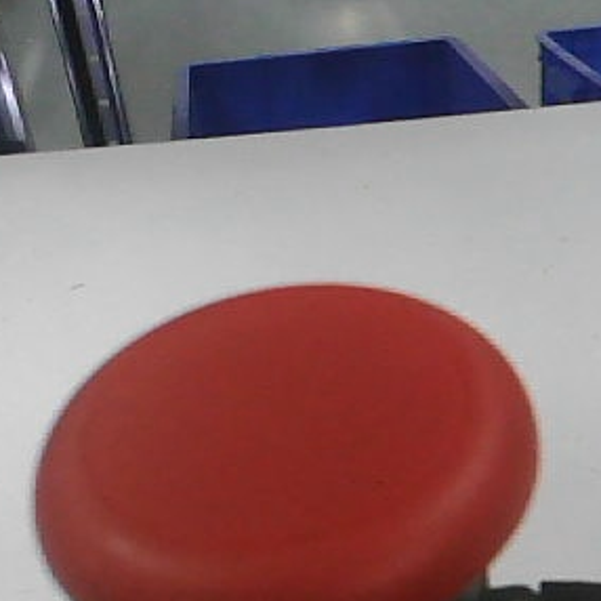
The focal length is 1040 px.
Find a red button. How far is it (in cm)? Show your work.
Location: (295, 467)
Edge pixels: (45, 552), (523, 393)
Size in the image = √((523 - 45)² + (552 - 393)²) = 504 px
Actual size ≈ 3.8 cm
Distance from the camera = focal length · actual size / size in the image = 1040 · 3.8 / 504 = 7.8 cm
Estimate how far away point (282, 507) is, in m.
0.071
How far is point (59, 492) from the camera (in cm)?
7.6
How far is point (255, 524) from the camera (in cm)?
7.0
